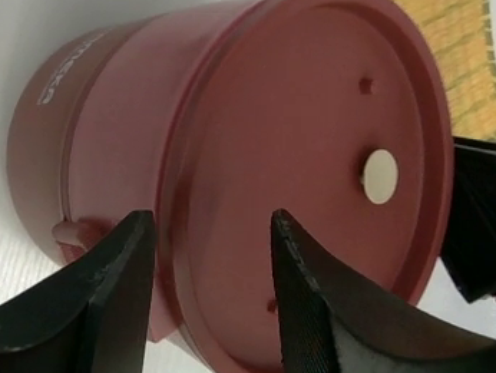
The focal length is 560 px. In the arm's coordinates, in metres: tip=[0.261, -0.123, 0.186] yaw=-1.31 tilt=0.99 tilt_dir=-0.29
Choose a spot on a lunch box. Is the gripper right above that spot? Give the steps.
Lunch box: at (212, 122)
Going straight down, the gripper lands at: (185, 217)
Offset right in the picture ~ 0.010 m
Offset up in the picture ~ 0.026 m
Picture right, in the arm's axes = (cos(yaw), sin(yaw)) = (cos(-1.31), sin(-1.31)) = (0.258, -0.966)
Picture up, in the arm's axes = (-sin(yaw), cos(yaw)) = (0.966, 0.258)
Move = offset right * picture right + offset up * picture up = 0.010 * (0.258, -0.966) + 0.026 * (0.966, 0.258) = (0.028, -0.003) m
Goal = tip + move = (0.261, -0.123) + (0.028, -0.003) = (0.289, -0.126) m
Distance to move = sqrt(0.028**2 + (-0.003)**2) = 0.028 m
Lined up (within 0.02 m)? 0.028 >= 0.02, so no
